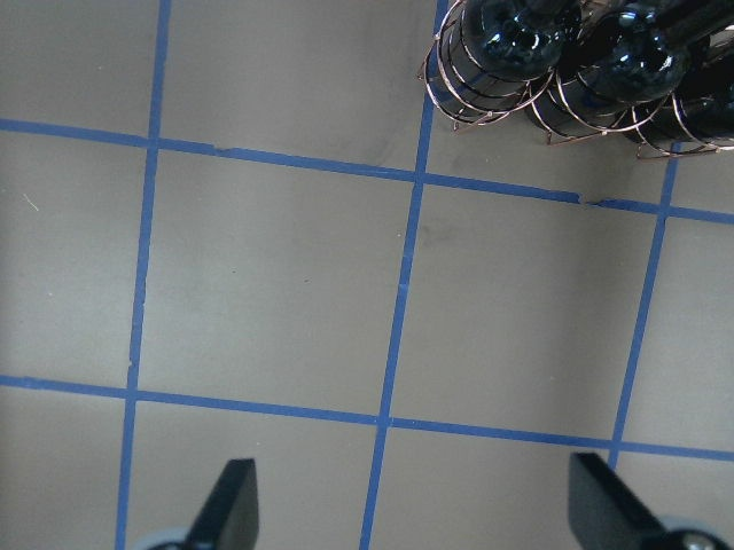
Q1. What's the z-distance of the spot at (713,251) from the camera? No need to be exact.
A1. 515 mm.

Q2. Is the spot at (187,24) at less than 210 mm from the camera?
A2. Nope.

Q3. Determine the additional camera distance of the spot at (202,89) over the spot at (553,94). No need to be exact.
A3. 76 mm.

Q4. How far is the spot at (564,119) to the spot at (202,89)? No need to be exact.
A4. 314 mm.

